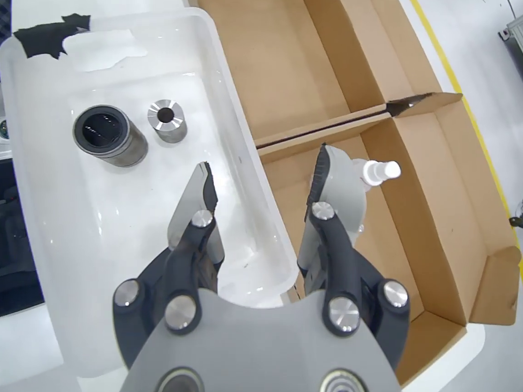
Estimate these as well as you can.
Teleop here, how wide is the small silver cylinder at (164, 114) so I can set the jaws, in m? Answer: Around 0.035 m.
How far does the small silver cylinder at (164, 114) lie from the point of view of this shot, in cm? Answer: Around 24.7 cm.
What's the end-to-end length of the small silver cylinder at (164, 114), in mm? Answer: Around 53 mm.
